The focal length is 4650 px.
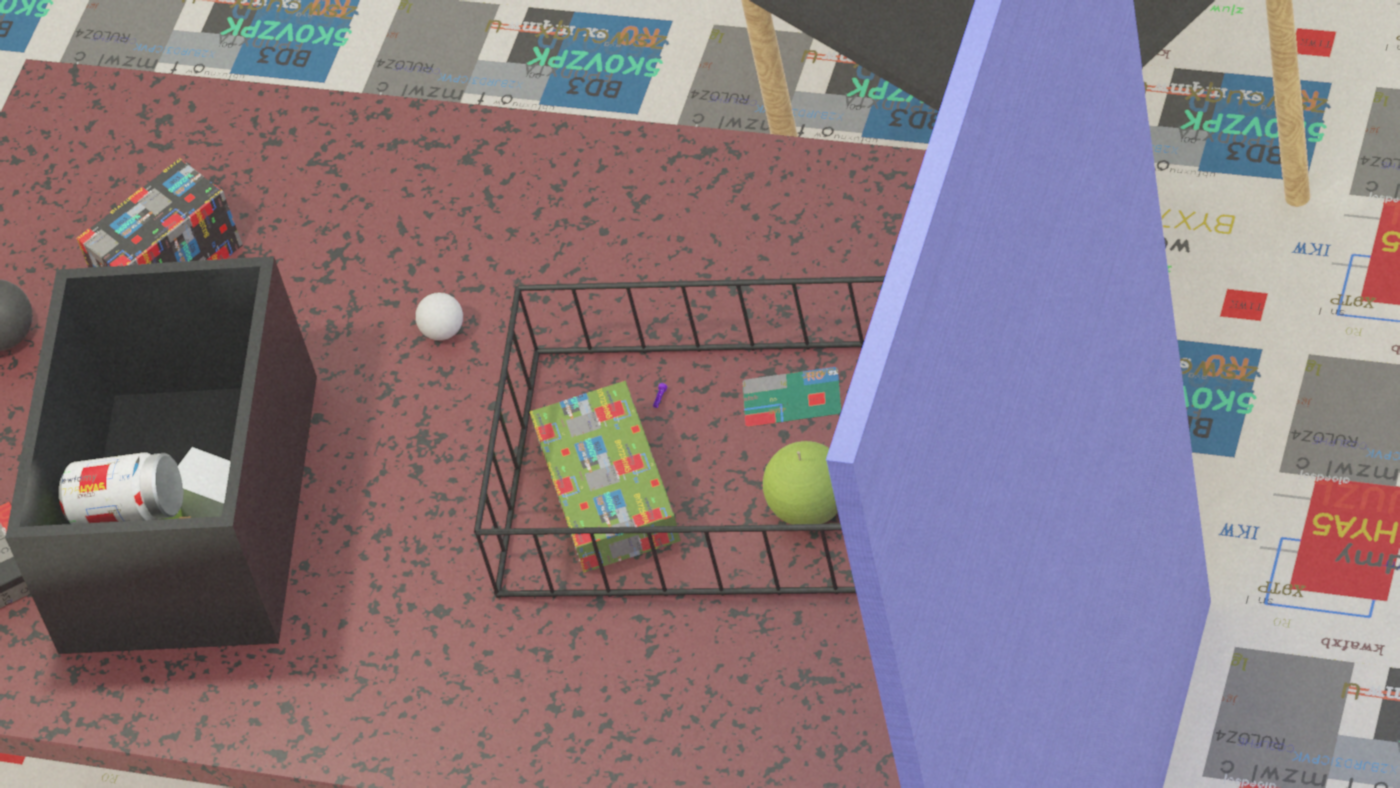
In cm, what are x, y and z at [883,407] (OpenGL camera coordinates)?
(13.5, -1.0, -341.5)

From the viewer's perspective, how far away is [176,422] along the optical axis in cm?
422.6

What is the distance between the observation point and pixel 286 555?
13.427ft

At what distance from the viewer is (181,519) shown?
3934mm

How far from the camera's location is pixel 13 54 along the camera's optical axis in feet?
18.181

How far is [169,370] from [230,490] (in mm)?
310

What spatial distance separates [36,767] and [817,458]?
48.16 inches

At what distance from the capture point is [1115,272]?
4131 millimetres

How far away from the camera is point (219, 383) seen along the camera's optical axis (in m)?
4.236

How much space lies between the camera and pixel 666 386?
4156mm

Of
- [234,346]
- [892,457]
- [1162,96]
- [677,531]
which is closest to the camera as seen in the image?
[892,457]

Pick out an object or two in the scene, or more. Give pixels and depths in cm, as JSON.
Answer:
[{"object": "jar", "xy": [121, 489], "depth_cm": 400.8}, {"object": "ball", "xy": [439, 316], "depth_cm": 420.9}]

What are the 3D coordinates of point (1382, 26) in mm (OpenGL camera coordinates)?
(766, 412, -5213)

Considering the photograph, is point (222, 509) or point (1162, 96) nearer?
point (222, 509)

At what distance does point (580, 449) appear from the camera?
408.4 centimetres

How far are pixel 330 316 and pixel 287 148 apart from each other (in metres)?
0.223

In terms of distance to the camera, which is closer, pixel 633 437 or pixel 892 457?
pixel 892 457

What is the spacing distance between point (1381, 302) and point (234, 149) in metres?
1.293
